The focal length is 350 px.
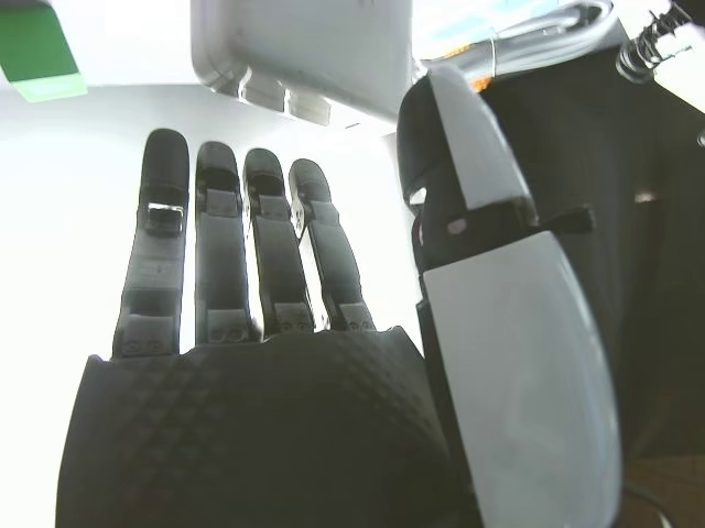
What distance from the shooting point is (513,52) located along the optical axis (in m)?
0.298

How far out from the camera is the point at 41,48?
0.153m

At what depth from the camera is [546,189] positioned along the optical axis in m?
0.671

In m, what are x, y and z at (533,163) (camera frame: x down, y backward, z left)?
(-0.214, -0.664, -0.342)

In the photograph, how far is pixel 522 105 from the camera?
64.3cm

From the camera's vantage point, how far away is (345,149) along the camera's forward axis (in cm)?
53.4

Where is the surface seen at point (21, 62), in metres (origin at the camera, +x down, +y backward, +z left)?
(-0.098, -0.151, 0.154)

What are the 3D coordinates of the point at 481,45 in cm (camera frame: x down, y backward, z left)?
(-19.8, -29.5, -10.9)

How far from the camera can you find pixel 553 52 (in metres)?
0.297

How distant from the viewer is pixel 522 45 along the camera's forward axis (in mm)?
296

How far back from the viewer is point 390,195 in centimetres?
57.7

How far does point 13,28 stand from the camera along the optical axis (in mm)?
149
